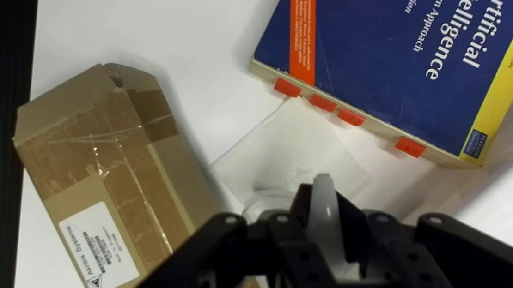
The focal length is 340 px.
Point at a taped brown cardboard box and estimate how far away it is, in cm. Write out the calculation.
Pixel: (105, 157)
Edge pixels: (53, 223), (192, 154)
Size in the image = √((192 - 53)² + (223 - 154)²) = 155 px
Actual size ≈ 13.9 cm
Depth = focal length · actual size / size in the image = 340 · 13.9 / 155 = 30.5 cm
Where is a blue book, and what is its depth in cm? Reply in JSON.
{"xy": [382, 74], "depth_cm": 32.2}
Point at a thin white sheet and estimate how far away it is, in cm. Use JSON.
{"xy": [287, 142], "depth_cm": 36.2}
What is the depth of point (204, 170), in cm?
36.0
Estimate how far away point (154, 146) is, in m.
0.296
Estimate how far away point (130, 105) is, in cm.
29.4
